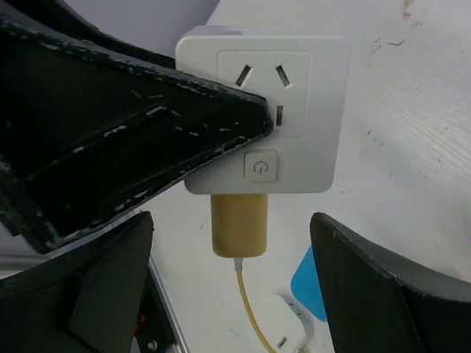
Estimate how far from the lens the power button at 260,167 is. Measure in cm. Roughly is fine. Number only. 13
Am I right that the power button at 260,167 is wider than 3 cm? No.
